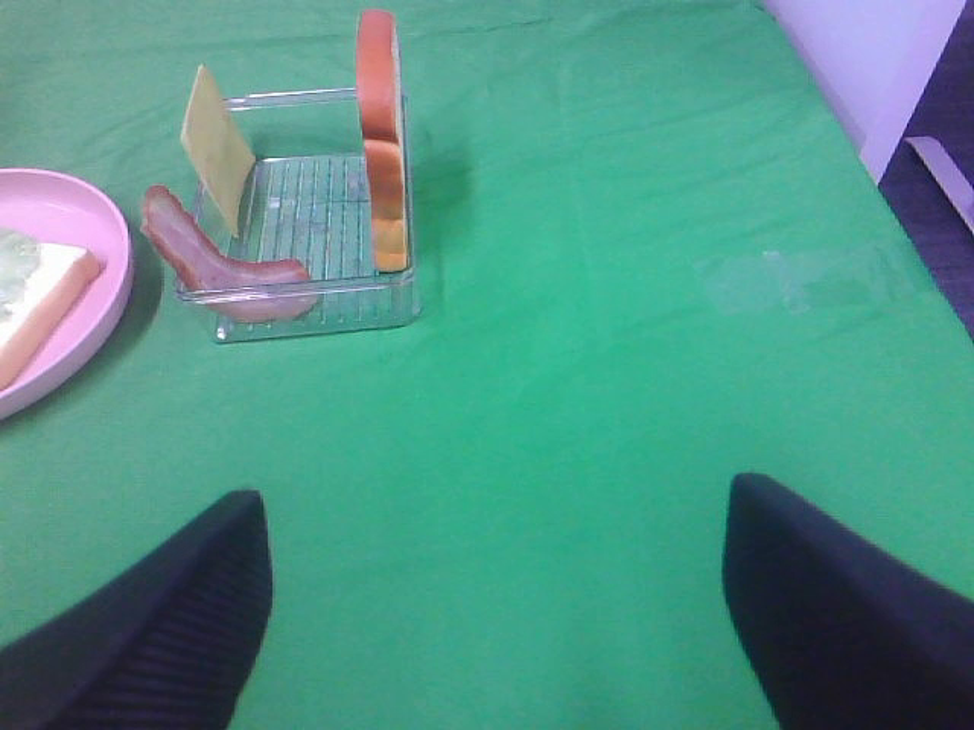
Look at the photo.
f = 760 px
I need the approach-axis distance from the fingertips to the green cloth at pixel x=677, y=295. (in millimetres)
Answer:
about 345 mm
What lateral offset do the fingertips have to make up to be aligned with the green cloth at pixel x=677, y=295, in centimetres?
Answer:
12.5 cm to the right
